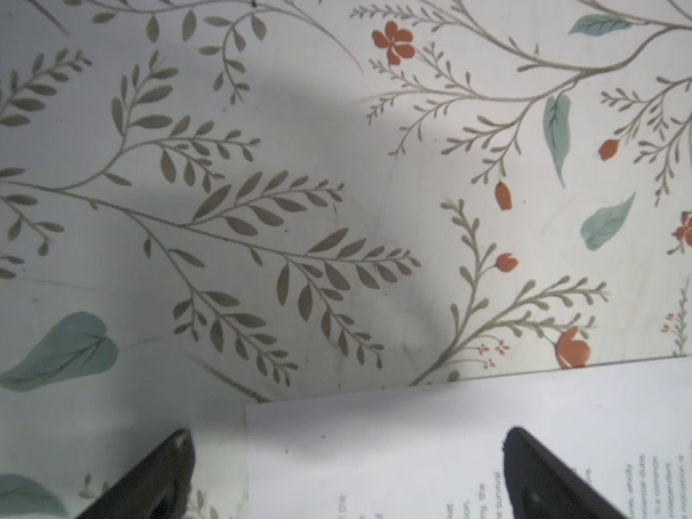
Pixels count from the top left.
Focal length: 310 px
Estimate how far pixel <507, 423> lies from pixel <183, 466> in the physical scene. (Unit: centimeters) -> around 10.9 cm
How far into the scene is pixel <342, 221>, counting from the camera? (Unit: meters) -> around 0.109 m
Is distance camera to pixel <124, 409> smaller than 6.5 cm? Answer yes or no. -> no
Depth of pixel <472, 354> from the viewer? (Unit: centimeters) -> around 11.4 cm
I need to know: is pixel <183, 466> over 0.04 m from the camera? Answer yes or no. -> yes
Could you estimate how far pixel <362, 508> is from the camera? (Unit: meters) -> around 0.105 m
